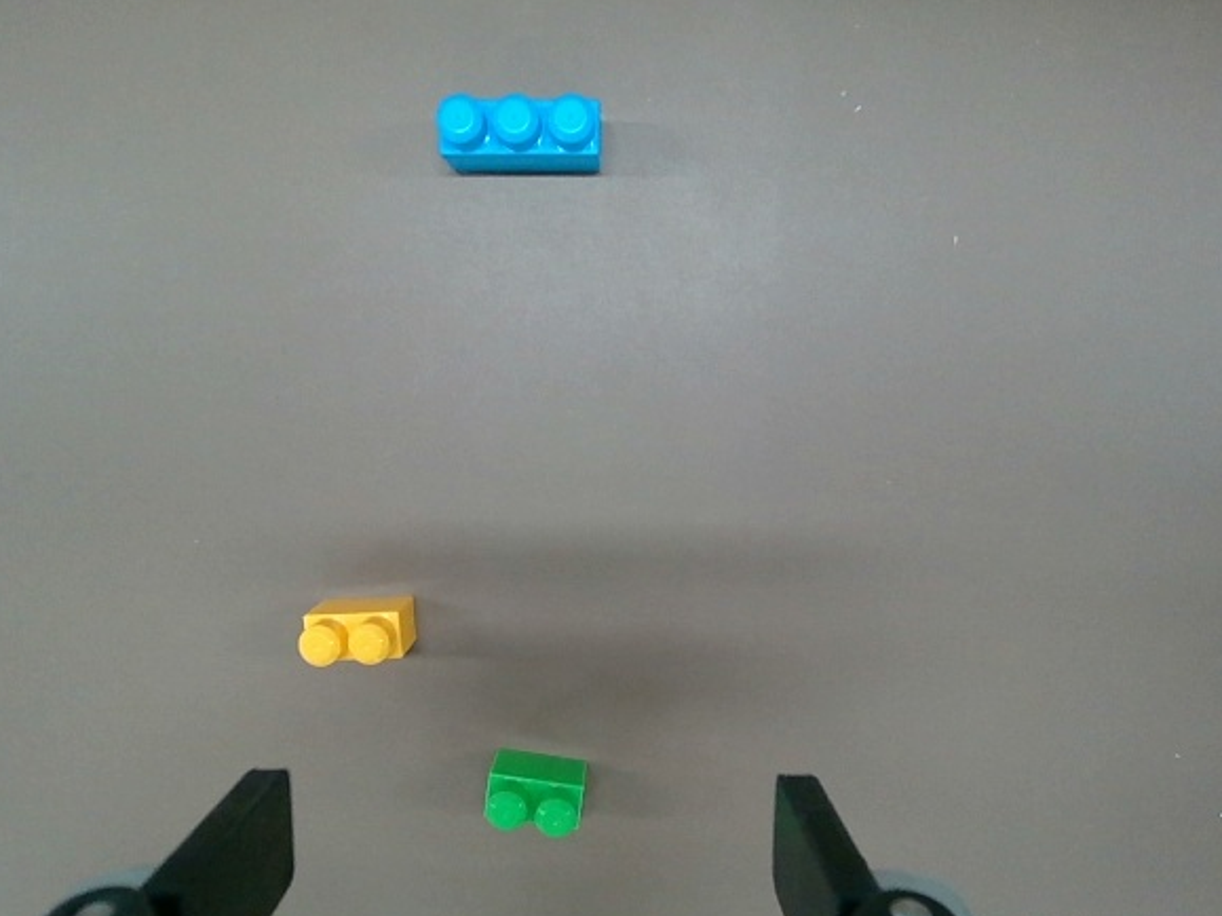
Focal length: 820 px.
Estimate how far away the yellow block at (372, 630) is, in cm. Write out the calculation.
Actual size ≈ 7.0 cm
Opposite edges: (300, 633), (414, 629)
Apparent size = √((414 - 300)² + (633 - 629)²) = 114 px
Depth = focal length · actual size / apparent size = 820 · 7.0 / 114 = 50.4 cm
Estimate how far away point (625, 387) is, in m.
0.531
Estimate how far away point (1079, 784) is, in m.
0.557
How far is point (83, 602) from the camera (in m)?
0.563
